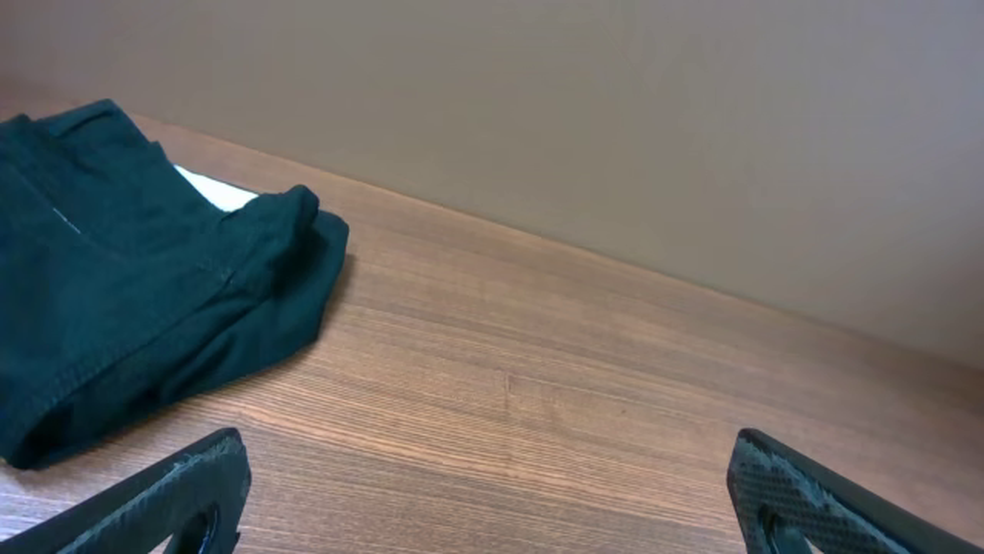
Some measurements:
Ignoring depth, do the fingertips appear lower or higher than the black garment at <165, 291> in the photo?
lower
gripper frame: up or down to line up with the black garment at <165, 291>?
down
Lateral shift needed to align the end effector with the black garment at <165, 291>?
19.2 cm to the left
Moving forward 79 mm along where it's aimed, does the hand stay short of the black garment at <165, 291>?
yes
